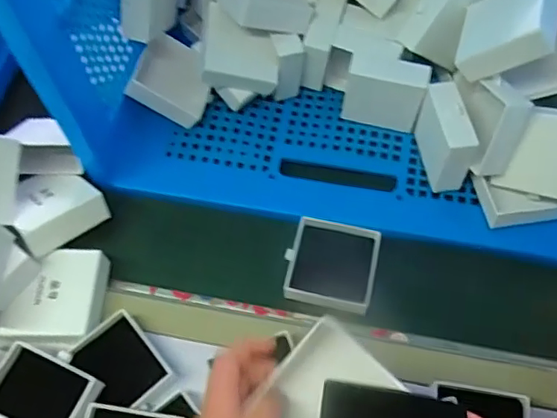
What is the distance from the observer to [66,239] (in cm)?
60.6

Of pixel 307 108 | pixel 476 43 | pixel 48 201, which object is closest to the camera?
pixel 476 43

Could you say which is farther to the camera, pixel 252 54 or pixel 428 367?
pixel 252 54

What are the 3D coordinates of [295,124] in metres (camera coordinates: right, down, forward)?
(0.022, -0.107, 0.696)

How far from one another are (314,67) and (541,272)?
0.360 meters

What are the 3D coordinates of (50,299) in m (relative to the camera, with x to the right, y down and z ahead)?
(-0.240, 0.095, 0.583)

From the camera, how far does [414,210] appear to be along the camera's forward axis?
63.4 centimetres

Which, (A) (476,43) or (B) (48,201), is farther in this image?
(B) (48,201)

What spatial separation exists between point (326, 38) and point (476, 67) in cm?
17.5

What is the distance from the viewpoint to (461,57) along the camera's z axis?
1.838 feet

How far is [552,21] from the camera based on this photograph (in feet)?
1.707

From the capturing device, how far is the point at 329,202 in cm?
63.9

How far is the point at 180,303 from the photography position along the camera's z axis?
2.029ft

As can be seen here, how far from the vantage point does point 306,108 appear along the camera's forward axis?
27.85 inches

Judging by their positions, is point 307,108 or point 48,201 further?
point 307,108

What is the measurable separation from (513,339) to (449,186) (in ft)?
0.628

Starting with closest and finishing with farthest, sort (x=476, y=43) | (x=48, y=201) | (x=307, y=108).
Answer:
(x=476, y=43) → (x=48, y=201) → (x=307, y=108)

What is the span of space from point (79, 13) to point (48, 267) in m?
0.262

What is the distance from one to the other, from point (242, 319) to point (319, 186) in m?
0.178

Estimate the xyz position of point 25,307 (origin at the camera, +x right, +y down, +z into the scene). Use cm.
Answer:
(-26.3, 10.2, 57.6)

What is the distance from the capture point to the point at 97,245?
0.620m

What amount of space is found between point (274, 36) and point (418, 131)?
0.206 meters

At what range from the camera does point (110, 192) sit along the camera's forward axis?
623mm
